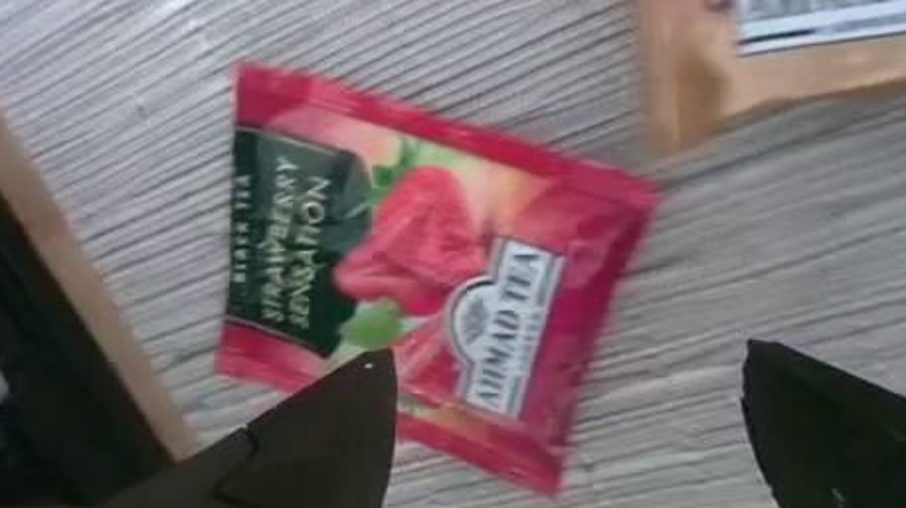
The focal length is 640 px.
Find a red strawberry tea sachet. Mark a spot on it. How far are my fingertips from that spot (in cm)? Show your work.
Where the fingertips would meet: at (563, 361), depth ≈ 11.0 cm
Red strawberry tea sachet: at (434, 242), depth ≈ 11.5 cm
Ahead = object depth - fingertip depth = 11.5 - 11.0 = 0.5 cm
Right of the fingertips ≈ -2.3 cm
Down from the fingertips ≈ -2.0 cm
Total distance = sqrt(ahead^2 + right^2 + down^2) = sqrt(0.5^2 + (-2.3)^2 + (-2.0)^2) = 3.1 cm
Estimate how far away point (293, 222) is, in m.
0.122
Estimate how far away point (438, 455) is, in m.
0.136
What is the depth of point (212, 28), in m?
0.116
